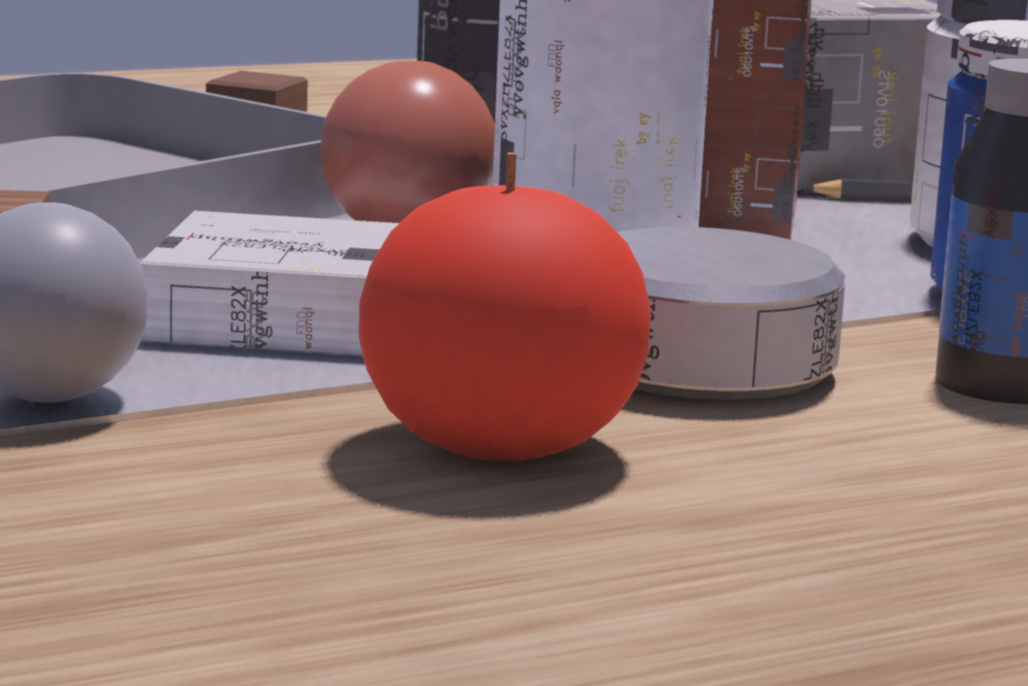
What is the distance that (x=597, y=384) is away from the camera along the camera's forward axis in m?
0.622

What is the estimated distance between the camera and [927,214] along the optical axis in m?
0.904

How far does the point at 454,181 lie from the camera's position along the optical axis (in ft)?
2.818

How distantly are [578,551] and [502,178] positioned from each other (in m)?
0.267

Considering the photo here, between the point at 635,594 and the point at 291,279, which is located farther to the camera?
the point at 291,279

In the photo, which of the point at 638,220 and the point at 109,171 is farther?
the point at 109,171

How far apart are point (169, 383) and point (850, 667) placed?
257mm

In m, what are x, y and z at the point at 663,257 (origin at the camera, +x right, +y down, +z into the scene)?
(0.046, -0.026, 0.729)

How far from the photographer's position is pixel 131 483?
24.38 inches

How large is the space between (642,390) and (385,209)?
6.98 inches

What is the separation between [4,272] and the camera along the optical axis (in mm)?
646

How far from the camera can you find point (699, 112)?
82.1 cm

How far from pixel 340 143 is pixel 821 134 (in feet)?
0.766

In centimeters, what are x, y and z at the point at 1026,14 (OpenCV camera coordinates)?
(18.8, -12.0, 86.4)

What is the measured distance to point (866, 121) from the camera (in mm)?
997

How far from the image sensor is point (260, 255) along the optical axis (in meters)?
0.747

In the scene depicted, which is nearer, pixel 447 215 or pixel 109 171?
pixel 447 215
